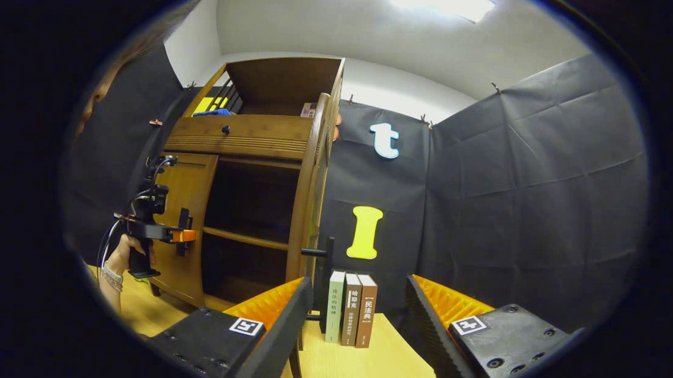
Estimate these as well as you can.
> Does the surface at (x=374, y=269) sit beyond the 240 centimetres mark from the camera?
No
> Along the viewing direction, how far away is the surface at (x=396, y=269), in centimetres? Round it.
About 99 centimetres from the camera.
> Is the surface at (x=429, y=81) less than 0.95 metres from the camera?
No
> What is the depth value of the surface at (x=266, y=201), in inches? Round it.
Around 32 inches.
